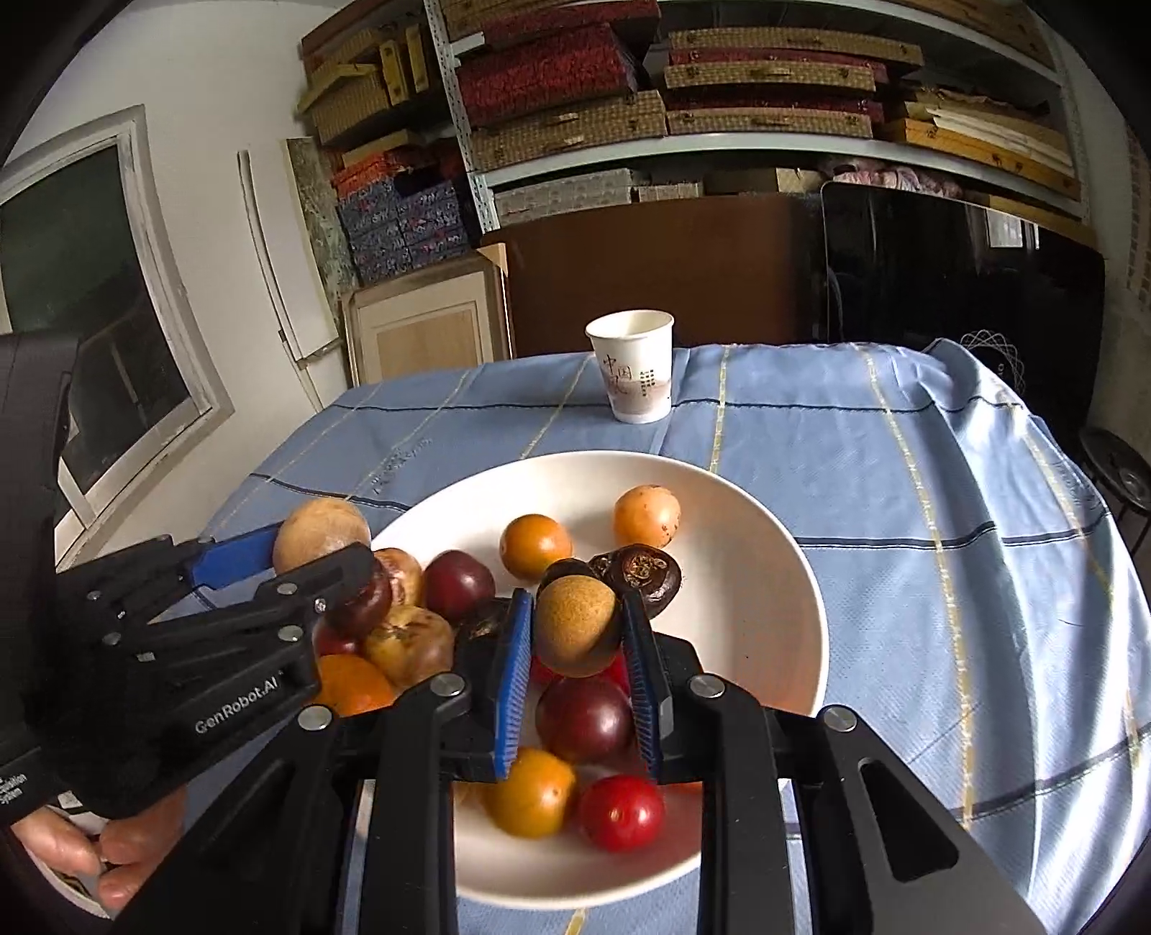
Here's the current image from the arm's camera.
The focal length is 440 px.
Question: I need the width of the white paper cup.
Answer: roughly 6.1 cm

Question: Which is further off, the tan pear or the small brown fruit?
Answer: The tan pear is deeper.

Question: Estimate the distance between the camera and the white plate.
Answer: I'd estimate 21.2 cm.

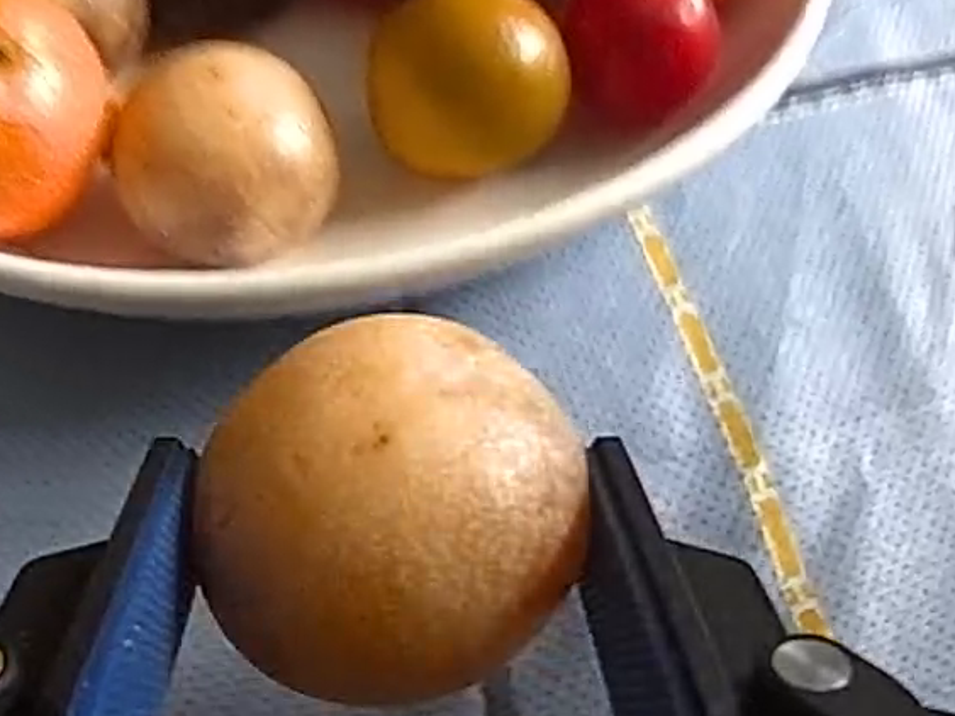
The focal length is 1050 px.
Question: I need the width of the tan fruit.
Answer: roughly 4.5 cm

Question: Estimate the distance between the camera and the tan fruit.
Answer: I'd estimate 10.1 cm.

